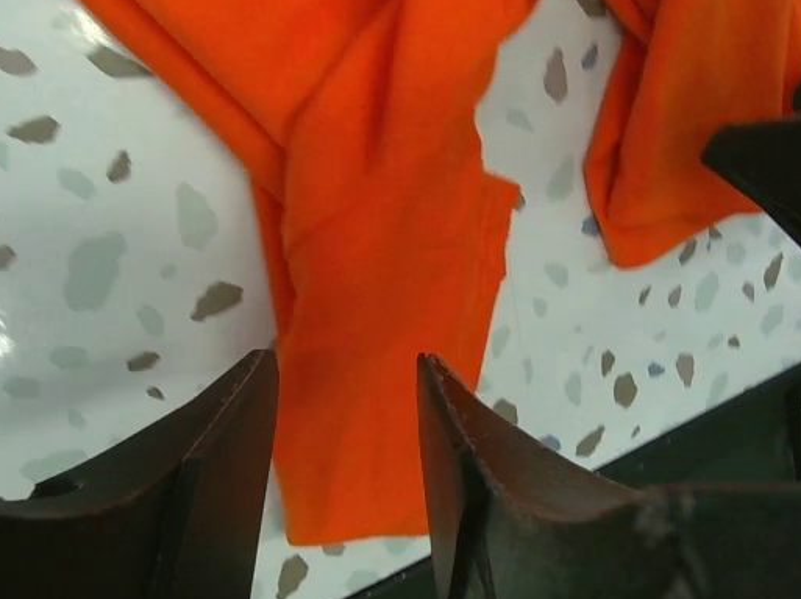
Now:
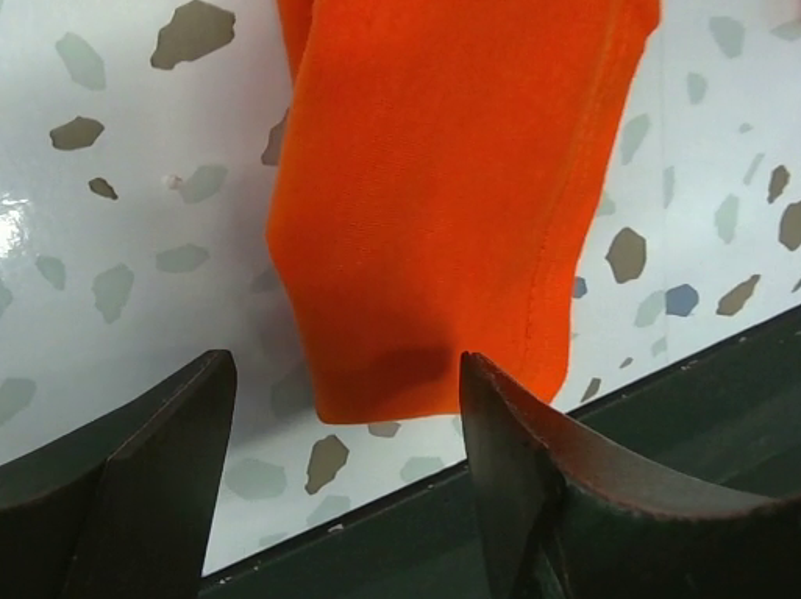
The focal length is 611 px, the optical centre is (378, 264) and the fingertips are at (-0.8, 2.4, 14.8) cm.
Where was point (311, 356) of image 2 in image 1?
[285, 496]
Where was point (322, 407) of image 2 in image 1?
[291, 534]
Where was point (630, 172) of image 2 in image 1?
[499, 363]
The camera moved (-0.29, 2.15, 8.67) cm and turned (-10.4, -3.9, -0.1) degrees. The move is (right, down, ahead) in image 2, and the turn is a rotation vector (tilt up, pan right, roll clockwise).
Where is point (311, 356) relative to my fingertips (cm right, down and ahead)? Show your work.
Same point in image 1: (285, 496)
Lens distortion: small, but there's too little parallax to triangulate reliably
Estimated depth ≈ 14.4 cm
Right of the camera = (x - centre x) · depth / focal length = (311 - 378) · 14.4 / 611 = -1.6 cm
Down from the camera = (y - centre y) · depth / focal length = (356 - 264) · 14.4 / 611 = 2.2 cm
Offset = (right, down, depth) - fingertips = (-1.6, 2.2, 14.4) - (-0.8, 2.4, 14.8) = (-0.8, -0.2, -0.4) cm
Is that point where the fingertips would close? yes
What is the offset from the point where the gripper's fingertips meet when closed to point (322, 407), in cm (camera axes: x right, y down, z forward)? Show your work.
Same point in image 1: (291, 534)
Lens distortion: small, but there's too little parallax to triangulate reliably
Estimated depth ≈ 15.6 cm
Right of the camera = (x - centre x) · depth / focal length = (322 - 378) · 15.6 / 611 = -1.4 cm
Down from the camera = (y - centre y) · depth / focal length = (407 - 264) · 15.6 / 611 = 3.7 cm
Offset = (right, down, depth) - fingertips = (-1.4, 3.7, 15.6) - (-0.8, 2.4, 14.8) = (-0.6, 1.3, 0.8) cm
Is that point where the fingertips would close? maybe
